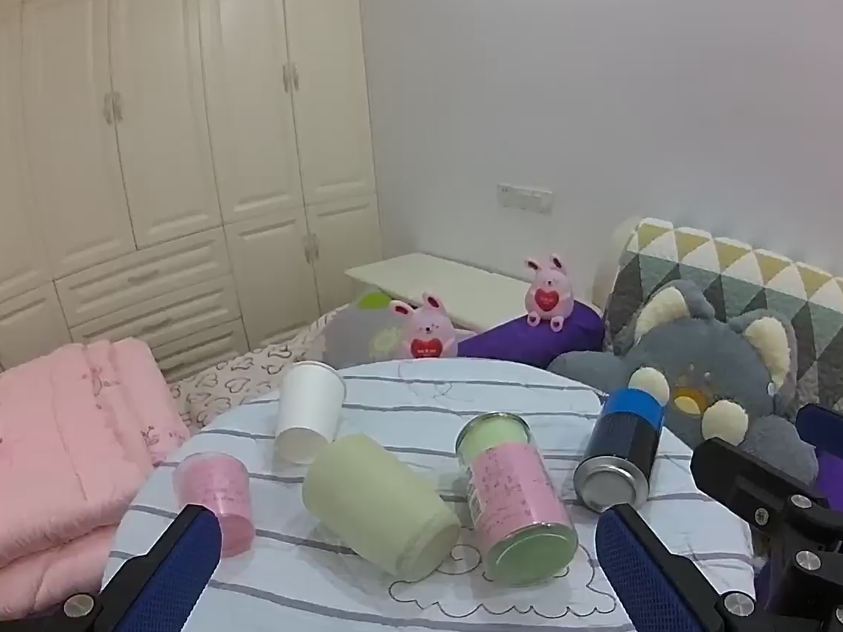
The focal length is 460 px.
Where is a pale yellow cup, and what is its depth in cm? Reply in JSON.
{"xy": [379, 510], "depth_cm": 29.9}
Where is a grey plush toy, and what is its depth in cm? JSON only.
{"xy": [703, 365], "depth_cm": 74.1}
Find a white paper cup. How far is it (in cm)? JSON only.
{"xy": [309, 410], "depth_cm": 42.1}
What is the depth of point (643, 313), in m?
0.897
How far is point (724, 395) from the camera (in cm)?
70.0
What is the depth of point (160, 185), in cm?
156.7
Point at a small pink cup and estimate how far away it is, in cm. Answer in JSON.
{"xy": [217, 494], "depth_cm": 32.5}
